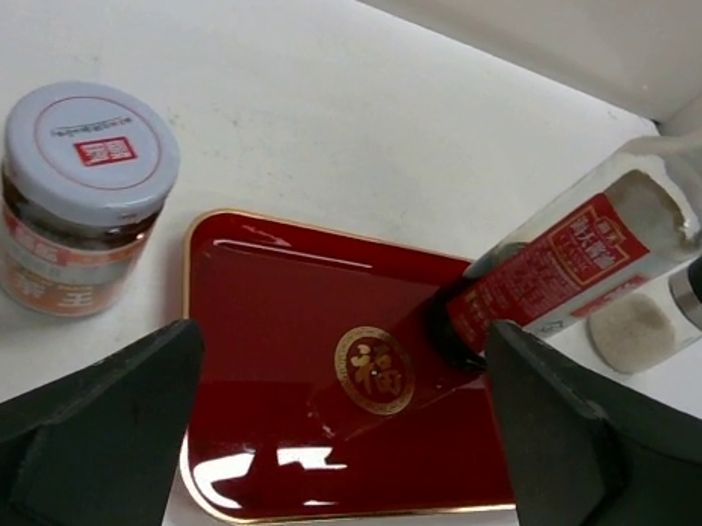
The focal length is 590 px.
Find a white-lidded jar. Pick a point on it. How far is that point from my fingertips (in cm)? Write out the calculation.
Where the fingertips would meet: pixel (340, 334), depth ≈ 14.9 cm
White-lidded jar: pixel (90, 170), depth ≈ 21.3 cm
Ahead = object depth - fingertip depth = 21.3 - 14.9 = 6.4 cm
Right of the fingertips ≈ -9.3 cm
Down from the fingertips ≈ -5.2 cm
Distance = sqrt(ahead^2 + right^2 + down^2) = sqrt(6.4^2 + (-9.3)^2 + (-5.2)^2) = 12.4 cm
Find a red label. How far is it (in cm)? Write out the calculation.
Position in the image: (590, 244)
Edges: (522, 249), (562, 304)
Size in pixels = sqrt((562 - 522)^2 + (304 - 249)^2) = 68 px
True size ≈ 3.6 cm
Distance = focal length * true size / size in pixels = 590 * 3.6 / 68 = 31.2 cm
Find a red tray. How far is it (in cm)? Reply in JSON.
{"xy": [277, 289], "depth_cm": 34.4}
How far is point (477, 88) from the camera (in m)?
0.60
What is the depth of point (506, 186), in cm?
53.3
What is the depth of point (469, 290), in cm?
35.5
